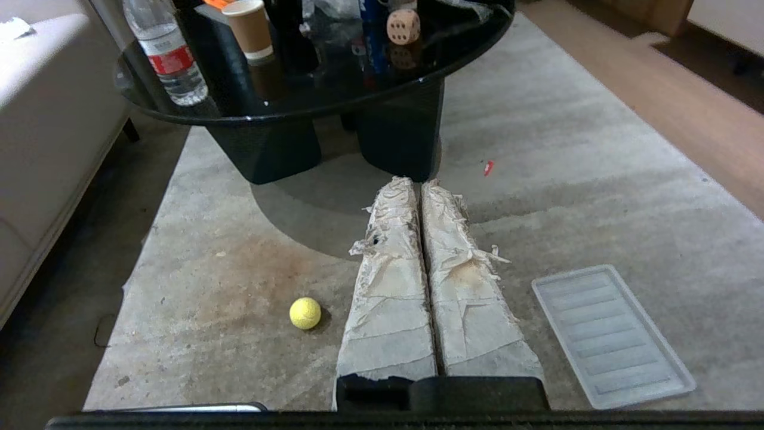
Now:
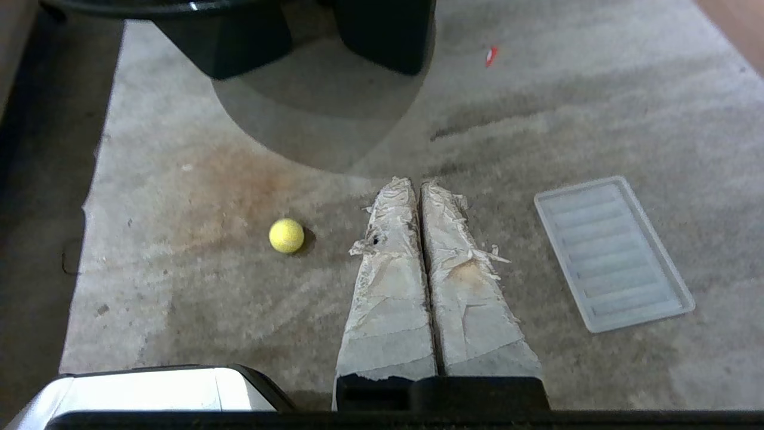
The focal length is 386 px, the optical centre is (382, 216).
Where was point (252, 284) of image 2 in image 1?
[269, 359]
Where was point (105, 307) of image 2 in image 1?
[126, 378]
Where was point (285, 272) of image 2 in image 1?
[300, 348]
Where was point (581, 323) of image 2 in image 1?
[585, 401]
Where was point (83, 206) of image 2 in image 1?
[123, 286]
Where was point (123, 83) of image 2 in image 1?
[176, 186]
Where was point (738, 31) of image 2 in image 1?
[694, 152]
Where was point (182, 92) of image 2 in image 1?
[224, 193]
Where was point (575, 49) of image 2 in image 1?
[559, 163]
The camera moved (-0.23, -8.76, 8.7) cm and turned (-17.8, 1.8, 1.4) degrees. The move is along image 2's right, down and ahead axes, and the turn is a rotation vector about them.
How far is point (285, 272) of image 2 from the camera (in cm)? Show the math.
Match in image 1: (300, 348)
Lens distortion: small
Without the rotation = (300, 348) rotated by (17.8, -1.8, -1.4) degrees = (294, 226)
Disparity in y = 226 - 272 = -46 px
Pixels from centre = 226 - 216 = 10 px
Depth = (focal length × move down - pixels from centre × move ahead) / disparity = (386 × (-8.76) - 10 × 8.7) / (-46) = (-3381.36 - 87) / (-46) = -3468.36 / (-46) = 75.4 cm
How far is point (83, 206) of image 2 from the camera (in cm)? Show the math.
Match in image 1: (123, 286)
Lens distortion: small
Without the rotation = (123, 286) rotated by (17.8, -1.8, -1.4) degrees = (108, 172)
Disparity in y = 172 - 206 = -34 px
Pixels from centre = 172 - 216 = -44 px
Depth = (focal length × move down - pixels from centre × move ahead) / disparity = (386 × (-8.76) - (-44) × 8.7) / (-34) = (-3381.36 - (-382.8)) / (-34) = -2998.56 / (-34) = 88.2 cm
